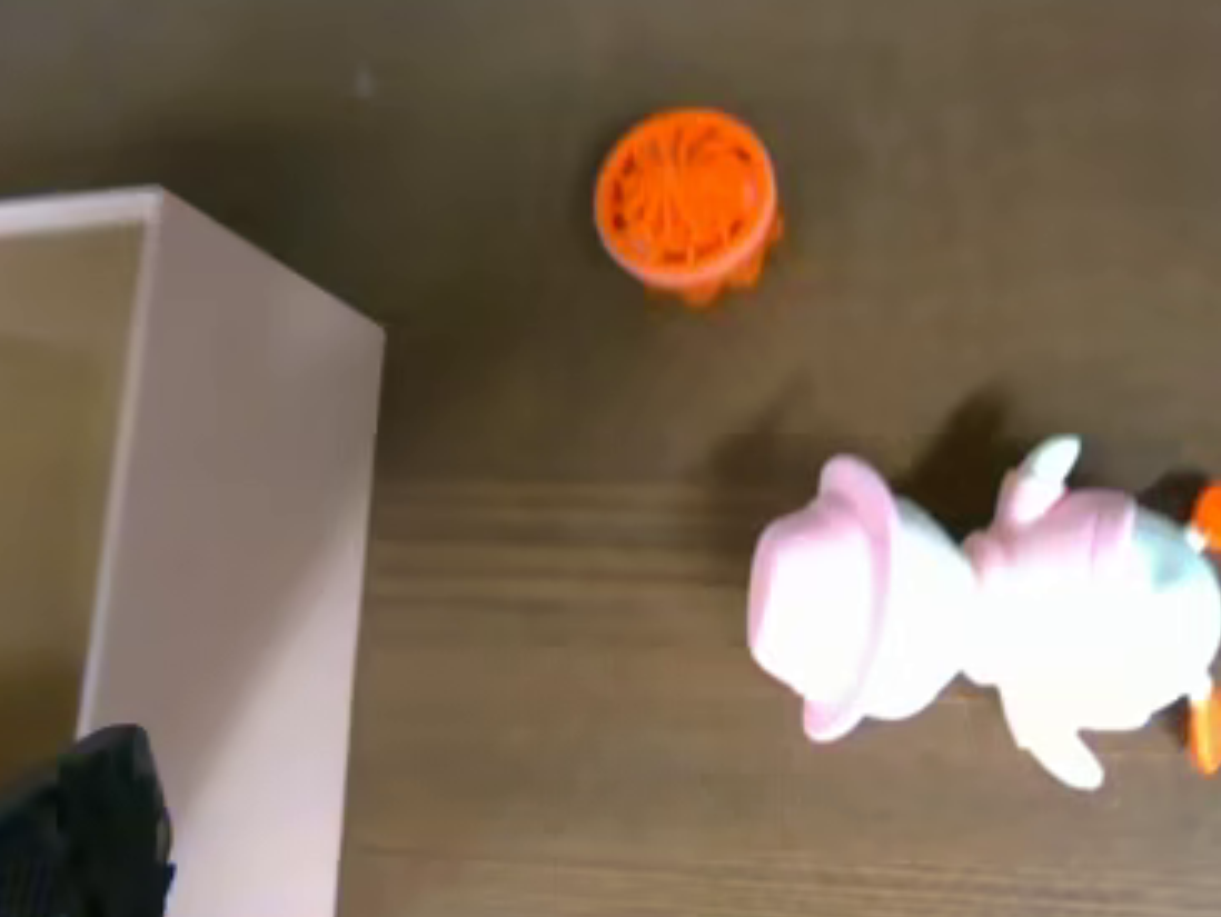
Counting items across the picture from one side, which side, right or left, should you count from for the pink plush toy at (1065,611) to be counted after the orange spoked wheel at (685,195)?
left
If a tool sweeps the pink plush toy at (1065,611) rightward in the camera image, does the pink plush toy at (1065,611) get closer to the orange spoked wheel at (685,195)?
no
